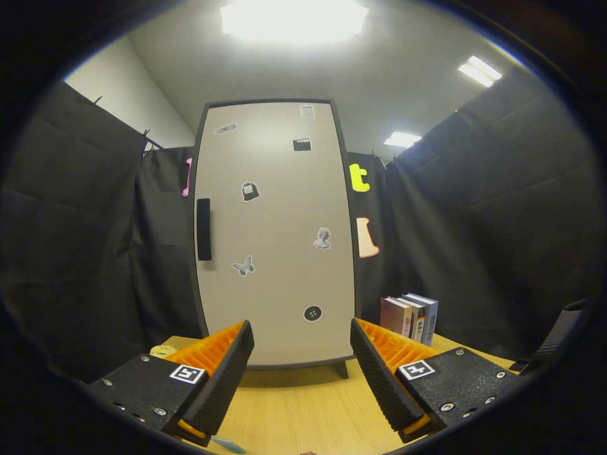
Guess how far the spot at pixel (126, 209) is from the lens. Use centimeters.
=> It's 88.2 centimeters away.
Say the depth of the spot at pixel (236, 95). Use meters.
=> Approximately 1.831 meters.
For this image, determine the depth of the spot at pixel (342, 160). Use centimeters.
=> Around 43.3 centimeters.
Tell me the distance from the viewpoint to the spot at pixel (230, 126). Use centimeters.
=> Maybe 40.4 centimeters.
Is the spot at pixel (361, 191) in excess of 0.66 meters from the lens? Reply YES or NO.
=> YES
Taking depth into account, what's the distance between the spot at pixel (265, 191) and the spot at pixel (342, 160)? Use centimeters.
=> Around 18.8 centimeters, point to point.
